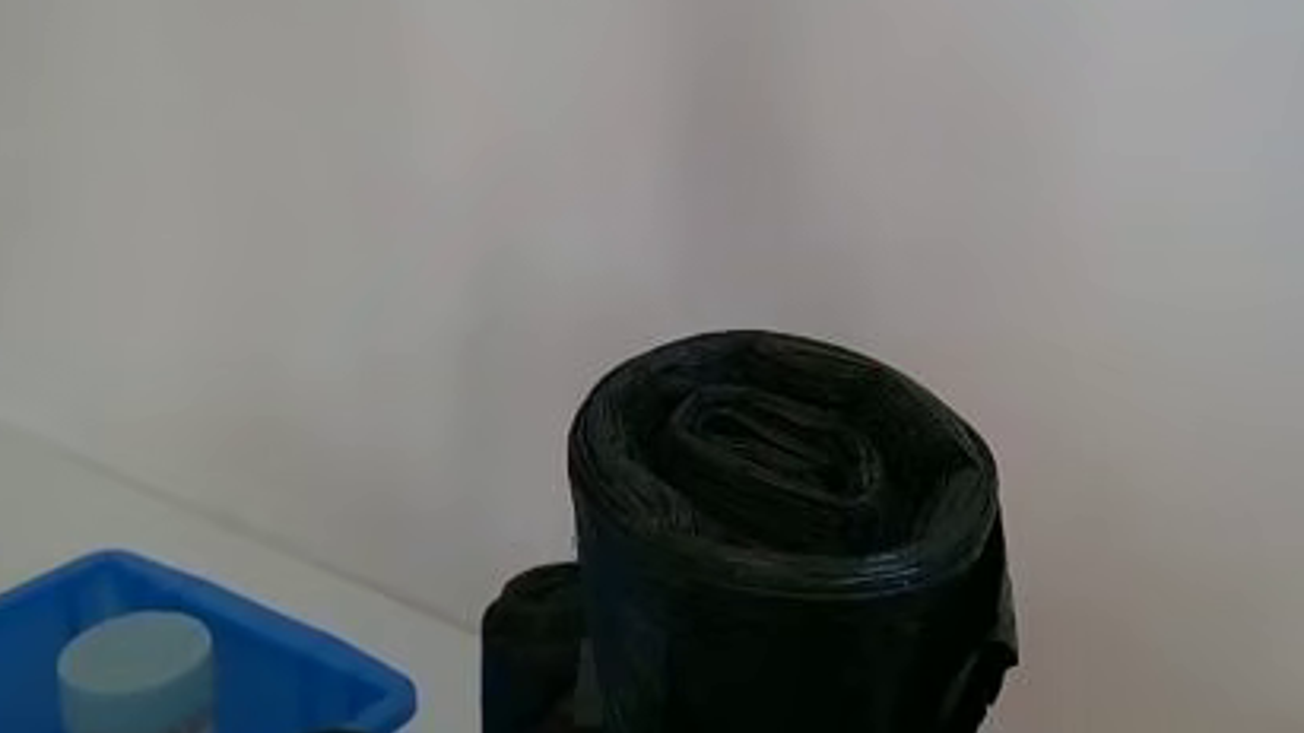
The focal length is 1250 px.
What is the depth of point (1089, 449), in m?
0.419
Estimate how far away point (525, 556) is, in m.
0.566
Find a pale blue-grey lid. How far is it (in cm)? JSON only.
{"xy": [131, 671], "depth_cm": 41.4}
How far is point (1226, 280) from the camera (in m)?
0.384
